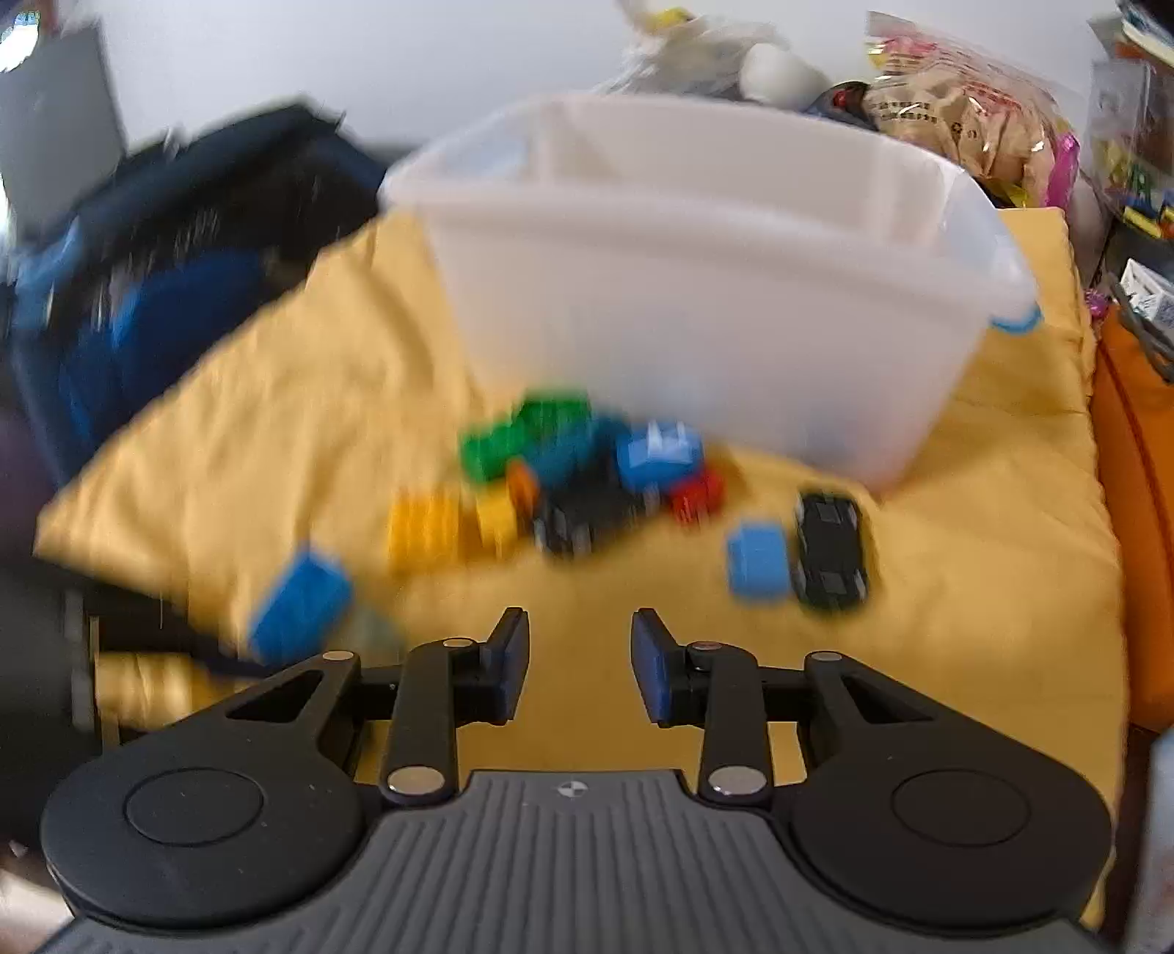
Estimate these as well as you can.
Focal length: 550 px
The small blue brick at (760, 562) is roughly 2.5 cm across.
